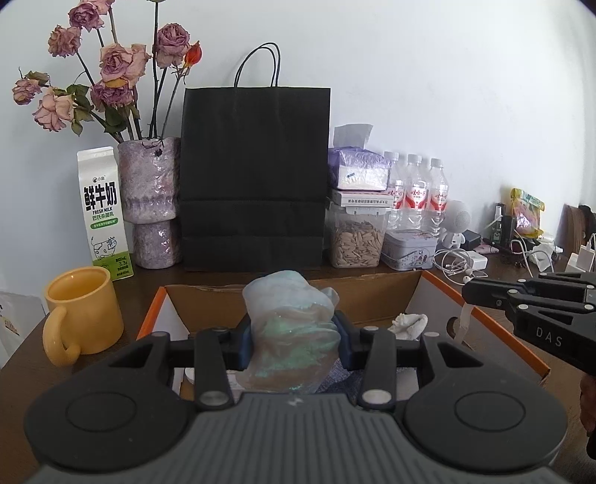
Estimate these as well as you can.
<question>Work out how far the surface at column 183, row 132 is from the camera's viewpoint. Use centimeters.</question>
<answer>~40.8 cm.</answer>
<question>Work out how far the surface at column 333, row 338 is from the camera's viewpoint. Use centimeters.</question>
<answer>~11.3 cm.</answer>
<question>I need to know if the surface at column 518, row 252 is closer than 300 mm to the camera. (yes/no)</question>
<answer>No.</answer>
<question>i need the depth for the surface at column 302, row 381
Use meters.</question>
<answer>~0.109 m.</answer>
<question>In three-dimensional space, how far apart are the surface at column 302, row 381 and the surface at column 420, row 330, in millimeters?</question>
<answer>~132 mm.</answer>
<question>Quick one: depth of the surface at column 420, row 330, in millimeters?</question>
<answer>~199 mm.</answer>
